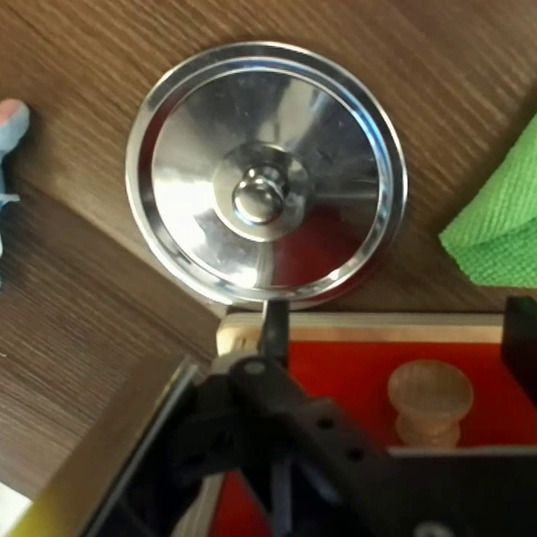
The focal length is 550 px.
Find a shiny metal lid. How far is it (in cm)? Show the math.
Position in the image: (206, 171)
Edges: (124, 175), (407, 175)
Apparent span = 407 − 124 = 283 px
True span ≈ 10.0 cm
Distance = focal length × true span / apparent span = 550 × 10.0 / 283 = 19.4 cm
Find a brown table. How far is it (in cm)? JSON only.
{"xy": [80, 253], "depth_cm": 21.7}
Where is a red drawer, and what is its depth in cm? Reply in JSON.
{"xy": [348, 377], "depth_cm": 18.3}
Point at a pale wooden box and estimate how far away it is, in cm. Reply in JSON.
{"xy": [370, 327], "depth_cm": 20.2}
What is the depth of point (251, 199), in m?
0.193
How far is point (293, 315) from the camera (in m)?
0.215
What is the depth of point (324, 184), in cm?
19.1
